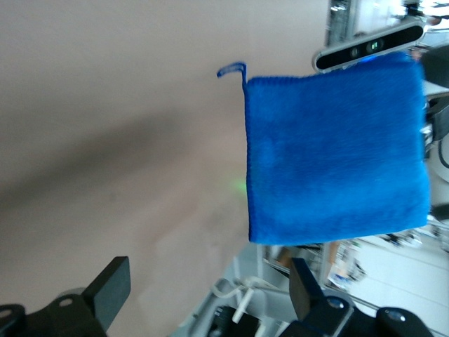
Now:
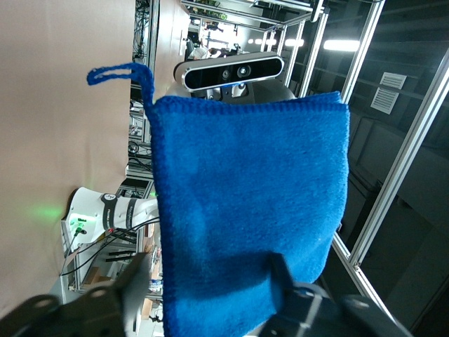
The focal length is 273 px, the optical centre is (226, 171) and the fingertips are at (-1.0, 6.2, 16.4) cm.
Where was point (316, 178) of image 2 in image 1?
[371, 127]
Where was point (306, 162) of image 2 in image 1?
[361, 113]
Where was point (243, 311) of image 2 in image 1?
[307, 222]
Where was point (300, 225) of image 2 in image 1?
[352, 163]
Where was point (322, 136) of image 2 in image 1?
[376, 92]
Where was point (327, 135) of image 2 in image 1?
[383, 91]
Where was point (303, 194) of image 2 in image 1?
[356, 139]
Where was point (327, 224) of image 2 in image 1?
[390, 169]
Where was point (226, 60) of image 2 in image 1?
[356, 39]
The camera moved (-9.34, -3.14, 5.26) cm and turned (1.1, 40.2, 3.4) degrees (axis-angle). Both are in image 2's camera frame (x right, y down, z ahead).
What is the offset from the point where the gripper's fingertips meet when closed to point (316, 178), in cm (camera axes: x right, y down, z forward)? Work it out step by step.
Match in image 1: (371, 127)
Lens distortion: small
With the camera's turn undone = (371, 127) rotated by (-1.1, -40.2, -3.4) degrees = (164, 134)
Disparity in x = 164 - 316 = -152 px
Pixels from centre = 164 - 226 = -62 px
Depth = (focal length * move right - pixels from centre * move ahead) / disparity = (273 * (-9.34) - (-62) * 5.26) / (-152) = (-2549.82 - (-326.12)) / (-152) = -2223.7 / (-152) = 14.6 cm
Right of the camera = (x - centre x) * depth / focal length = (316 - 226) * 14.6 / 273 = 4.8 cm
Down from the camera = (y - centre y) * depth / focal length = (178 - 171) * 14.6 / 273 = 0.4 cm
From the fingertips = (right, down, depth) - fingertips = (4.8, 0.4, 14.6) - (-1.0, 6.2, 16.4) = (5.8, -5.8, -1.8) cm
If I closed now, would that point be between the fingertips? no
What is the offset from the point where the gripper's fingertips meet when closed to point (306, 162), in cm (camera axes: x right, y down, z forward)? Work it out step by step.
Match in image 1: (361, 113)
Lens distortion: small
With the camera's turn undone = (361, 113) rotated by (-1.1, -40.2, -3.4) degrees = (155, 121)
Disparity in x = 155 - 306 = -151 px
Pixels from centre = 155 - 226 = -71 px
Depth = (focal length * move right - pixels from centre * move ahead) / disparity = (273 * (-9.34) - (-71) * 5.26) / (-151) = (-2549.82 - (-373.46)) / (-151) = -2176.36 / (-151) = 14.4 cm
Right of the camera = (x - centre x) * depth / focal length = (306 - 226) * 14.4 / 273 = 4.2 cm
Down from the camera = (y - centre y) * depth / focal length = (162 - 171) * 14.4 / 273 = -0.5 cm
From the fingertips = (right, down, depth) - fingertips = (4.2, -0.5, 14.4) - (-1.0, 6.2, 16.4) = (5.2, -6.7, -2.0) cm
If I closed now, would that point be between the fingertips? no
